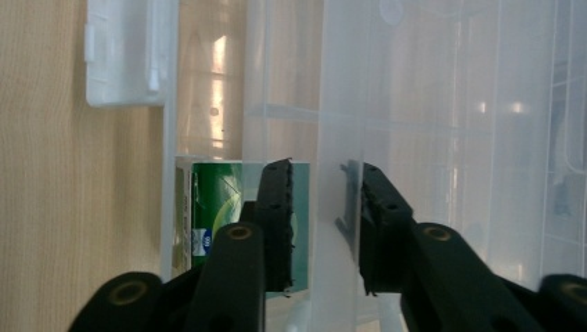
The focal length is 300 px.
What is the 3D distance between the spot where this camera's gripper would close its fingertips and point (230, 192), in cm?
7.1

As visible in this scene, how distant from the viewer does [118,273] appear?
215 mm

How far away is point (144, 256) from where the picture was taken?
0.223 m

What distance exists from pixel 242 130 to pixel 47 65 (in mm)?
136

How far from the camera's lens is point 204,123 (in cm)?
24.1

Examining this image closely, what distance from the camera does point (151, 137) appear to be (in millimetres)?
221

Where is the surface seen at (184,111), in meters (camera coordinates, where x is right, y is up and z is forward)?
(-0.084, 0.042, 0.234)

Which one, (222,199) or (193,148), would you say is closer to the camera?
(222,199)

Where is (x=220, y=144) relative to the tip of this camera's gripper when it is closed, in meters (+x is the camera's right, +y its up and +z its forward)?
(-0.068, 0.024, 0.134)

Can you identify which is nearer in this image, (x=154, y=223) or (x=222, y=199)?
(x=222, y=199)

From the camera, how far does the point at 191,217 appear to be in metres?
0.162

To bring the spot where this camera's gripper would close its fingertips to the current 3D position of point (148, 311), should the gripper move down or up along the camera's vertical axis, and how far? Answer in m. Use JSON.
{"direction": "down", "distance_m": 0.019}

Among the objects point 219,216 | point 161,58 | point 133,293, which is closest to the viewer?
point 133,293

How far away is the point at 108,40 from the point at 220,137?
0.107 meters

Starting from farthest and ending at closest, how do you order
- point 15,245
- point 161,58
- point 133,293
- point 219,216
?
point 15,245 → point 219,216 → point 161,58 → point 133,293

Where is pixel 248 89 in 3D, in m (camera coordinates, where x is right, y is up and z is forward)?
(-0.037, 0.064, 0.252)

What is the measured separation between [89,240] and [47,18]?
0.148m

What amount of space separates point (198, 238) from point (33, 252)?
0.121 metres

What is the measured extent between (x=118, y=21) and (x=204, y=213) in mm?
109

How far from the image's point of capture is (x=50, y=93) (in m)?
0.194

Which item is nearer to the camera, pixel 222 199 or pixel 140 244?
pixel 222 199

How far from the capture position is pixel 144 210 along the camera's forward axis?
8.71 inches

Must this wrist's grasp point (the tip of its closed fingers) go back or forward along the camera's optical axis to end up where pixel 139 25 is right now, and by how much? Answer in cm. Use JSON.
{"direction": "forward", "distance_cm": 2.8}

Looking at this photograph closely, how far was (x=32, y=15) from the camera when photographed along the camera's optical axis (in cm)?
18.9

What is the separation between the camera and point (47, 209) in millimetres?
195

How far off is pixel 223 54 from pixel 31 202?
0.169 m

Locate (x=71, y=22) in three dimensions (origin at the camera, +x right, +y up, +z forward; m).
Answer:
(-0.147, 0.095, 0.198)
